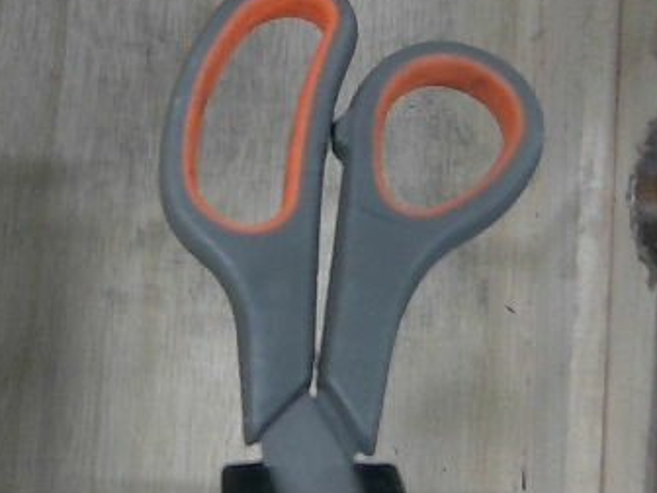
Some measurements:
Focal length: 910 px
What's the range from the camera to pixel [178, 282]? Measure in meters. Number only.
0.287
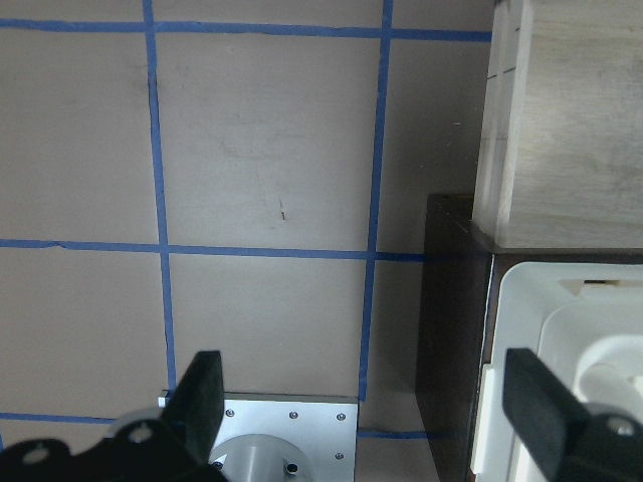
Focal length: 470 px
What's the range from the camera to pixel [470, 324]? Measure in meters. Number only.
0.357
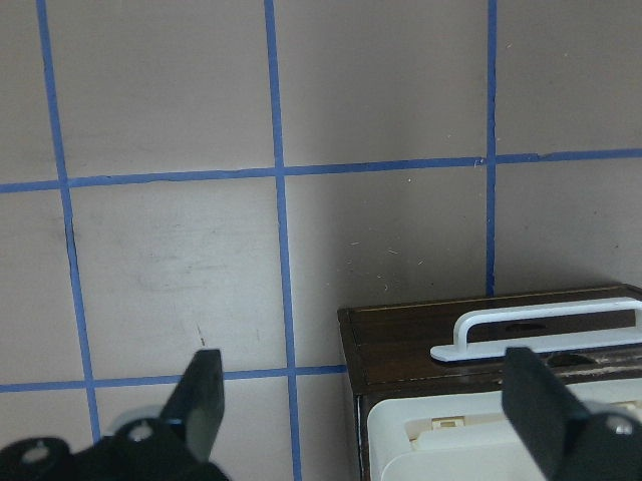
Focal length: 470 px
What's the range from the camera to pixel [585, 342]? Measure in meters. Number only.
0.405
